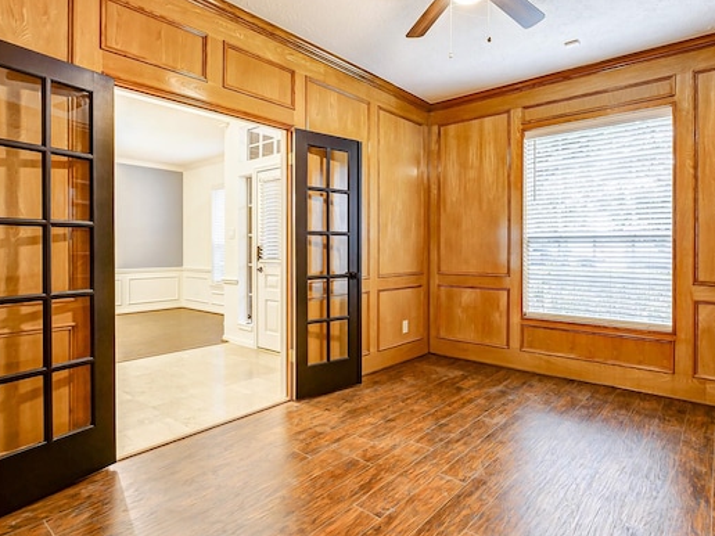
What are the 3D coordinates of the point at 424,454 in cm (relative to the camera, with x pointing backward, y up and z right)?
(-260, -113, 41)

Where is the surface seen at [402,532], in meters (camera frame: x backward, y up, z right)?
(-1.90, -1.16, 0.20)

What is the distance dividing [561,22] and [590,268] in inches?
83.0

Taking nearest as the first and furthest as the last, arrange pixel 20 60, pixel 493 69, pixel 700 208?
pixel 20 60 → pixel 700 208 → pixel 493 69

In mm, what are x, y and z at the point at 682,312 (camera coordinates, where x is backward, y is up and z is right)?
(-3366, -363, 2671)

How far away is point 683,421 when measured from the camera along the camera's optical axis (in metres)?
2.98

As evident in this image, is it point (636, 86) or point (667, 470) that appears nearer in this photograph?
point (667, 470)

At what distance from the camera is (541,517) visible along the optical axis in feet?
6.51

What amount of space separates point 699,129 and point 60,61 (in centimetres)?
435

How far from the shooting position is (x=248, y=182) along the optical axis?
5742 mm

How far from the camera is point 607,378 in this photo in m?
3.78

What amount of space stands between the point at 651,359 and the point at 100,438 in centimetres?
407

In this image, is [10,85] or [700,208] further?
[700,208]

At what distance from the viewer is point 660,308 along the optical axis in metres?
3.50

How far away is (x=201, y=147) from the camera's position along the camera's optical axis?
24.7 ft

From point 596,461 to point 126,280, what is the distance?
8.29 metres

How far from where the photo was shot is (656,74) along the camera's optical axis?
3416mm

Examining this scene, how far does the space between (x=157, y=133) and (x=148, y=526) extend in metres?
6.01

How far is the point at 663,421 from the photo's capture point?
2991 millimetres

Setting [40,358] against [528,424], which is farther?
[528,424]

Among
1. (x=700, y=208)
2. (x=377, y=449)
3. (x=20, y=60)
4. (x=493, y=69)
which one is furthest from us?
(x=493, y=69)

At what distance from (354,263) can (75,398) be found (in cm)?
222

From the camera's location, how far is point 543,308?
419 cm
